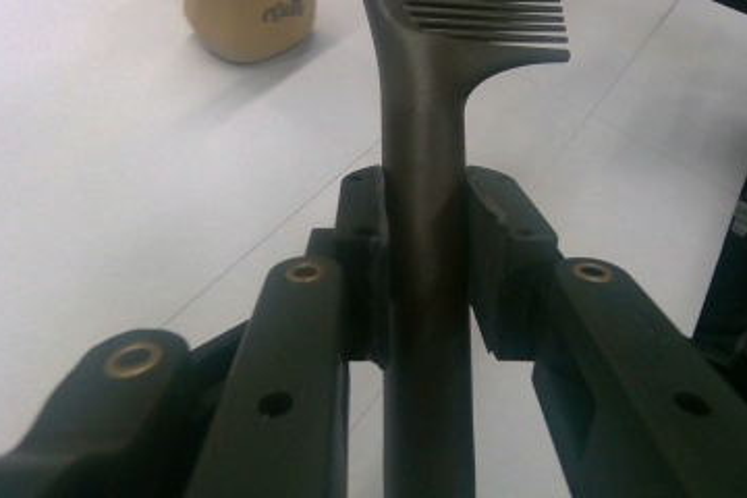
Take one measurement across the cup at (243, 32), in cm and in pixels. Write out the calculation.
True size ≈ 7.4 cm
Edges: (194, 32), (310, 32)
Size in the image = 310 - 194 = 116 px
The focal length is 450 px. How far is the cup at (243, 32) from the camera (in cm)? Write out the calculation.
Depth = focal length · true size / size in the image = 450 · 7.4 / 116 = 28.7 cm
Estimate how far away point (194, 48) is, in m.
0.300
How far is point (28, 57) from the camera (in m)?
0.275
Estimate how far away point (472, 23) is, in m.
0.098
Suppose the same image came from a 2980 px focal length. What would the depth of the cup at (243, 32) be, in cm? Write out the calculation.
Depth = focal length · true size / size in the image = 2980 · 7.4 / 116 = 190.1 cm
